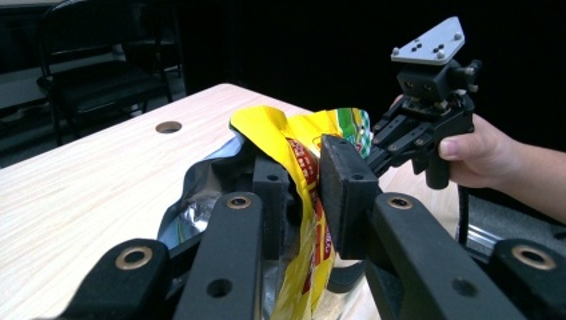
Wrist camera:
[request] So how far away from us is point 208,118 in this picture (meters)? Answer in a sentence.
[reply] By my estimate, point 208,118 is 0.614 m from the camera.
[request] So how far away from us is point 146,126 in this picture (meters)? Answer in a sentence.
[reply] By my estimate, point 146,126 is 0.570 m from the camera.
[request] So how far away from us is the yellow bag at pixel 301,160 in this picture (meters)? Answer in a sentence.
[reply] By my estimate, the yellow bag at pixel 301,160 is 0.109 m from the camera.
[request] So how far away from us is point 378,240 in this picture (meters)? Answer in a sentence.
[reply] By my estimate, point 378,240 is 0.075 m from the camera.
